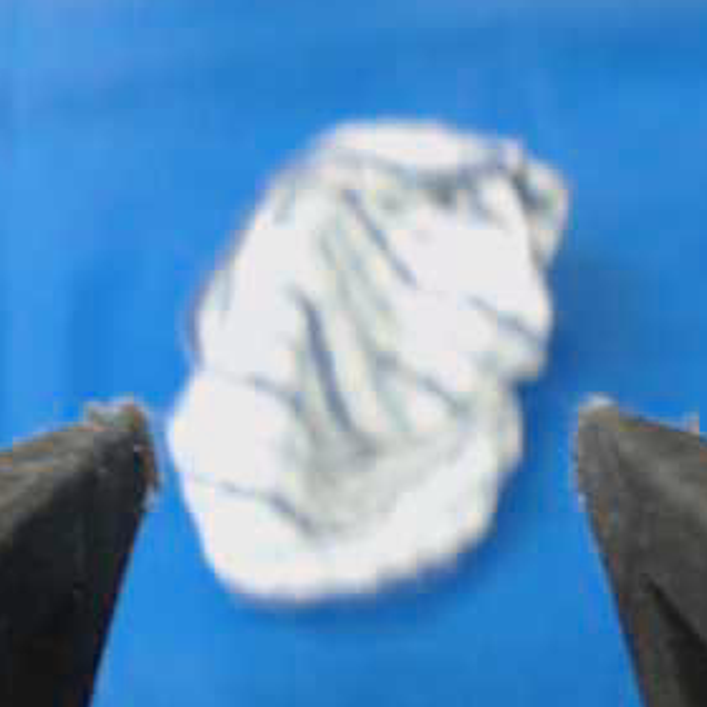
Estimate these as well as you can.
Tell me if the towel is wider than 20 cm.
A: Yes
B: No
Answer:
B
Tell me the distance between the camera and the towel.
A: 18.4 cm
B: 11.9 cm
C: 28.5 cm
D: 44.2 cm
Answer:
D
